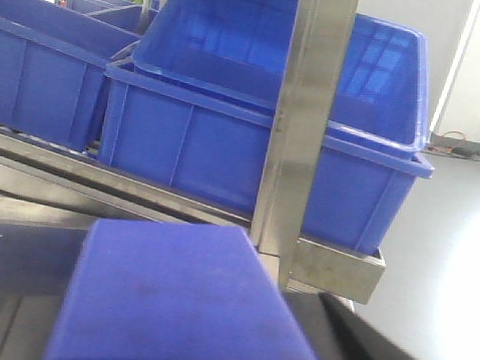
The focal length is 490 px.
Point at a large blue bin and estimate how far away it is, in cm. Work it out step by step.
Pixel: (177, 350)
Opposite edges: (52, 335), (303, 335)
Apparent span = 303 - 52 = 251 px
Physical span ~ 3.9 cm
Distance = focal length * physical span / apparent span = 490 * 3.9 / 251 = 7.6 cm
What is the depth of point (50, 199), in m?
0.731
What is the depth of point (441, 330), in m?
2.229
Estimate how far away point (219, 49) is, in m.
1.007
